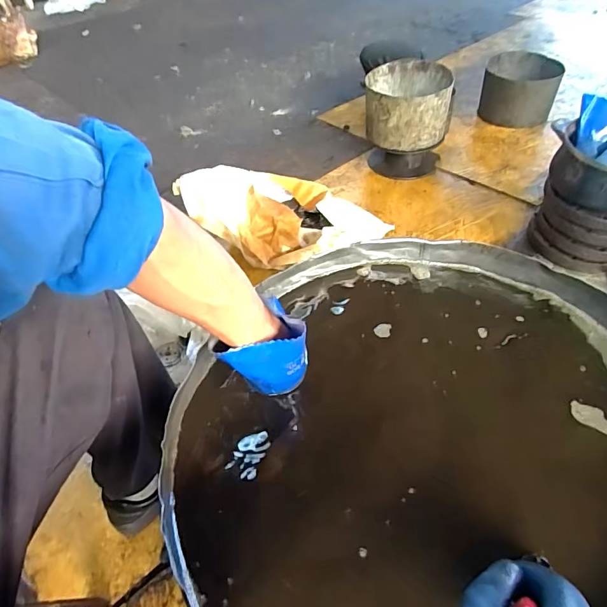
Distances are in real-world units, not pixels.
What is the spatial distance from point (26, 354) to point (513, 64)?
1885 mm

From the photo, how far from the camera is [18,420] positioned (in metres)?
0.441

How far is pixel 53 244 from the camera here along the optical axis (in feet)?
0.865

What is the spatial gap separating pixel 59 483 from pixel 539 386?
57.7cm

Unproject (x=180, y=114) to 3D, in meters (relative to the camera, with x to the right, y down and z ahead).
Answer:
(-0.585, -0.899, 2.007)

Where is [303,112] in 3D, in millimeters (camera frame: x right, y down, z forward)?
(-1, -891, 1969)

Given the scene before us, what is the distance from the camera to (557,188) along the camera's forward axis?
3.411 feet

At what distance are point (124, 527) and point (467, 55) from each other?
243.5 centimetres

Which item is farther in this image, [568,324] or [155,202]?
[568,324]

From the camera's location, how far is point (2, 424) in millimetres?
436

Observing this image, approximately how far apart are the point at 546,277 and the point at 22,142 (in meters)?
0.614

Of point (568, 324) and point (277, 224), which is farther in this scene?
point (277, 224)

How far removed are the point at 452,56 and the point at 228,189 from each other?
1597 mm

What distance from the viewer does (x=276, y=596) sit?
381 millimetres

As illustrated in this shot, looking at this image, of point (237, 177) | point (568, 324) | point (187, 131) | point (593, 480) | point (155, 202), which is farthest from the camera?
point (187, 131)

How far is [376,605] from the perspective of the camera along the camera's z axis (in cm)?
37.3

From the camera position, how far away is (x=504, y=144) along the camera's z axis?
61.10 inches

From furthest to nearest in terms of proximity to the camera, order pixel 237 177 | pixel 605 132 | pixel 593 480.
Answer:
pixel 237 177, pixel 605 132, pixel 593 480

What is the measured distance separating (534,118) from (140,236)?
170.4cm

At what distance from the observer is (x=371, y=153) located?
1.616 meters

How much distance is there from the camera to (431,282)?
0.673m

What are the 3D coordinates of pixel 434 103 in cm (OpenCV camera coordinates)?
(40.8, -62.2, 131.3)

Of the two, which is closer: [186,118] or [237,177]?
[237,177]
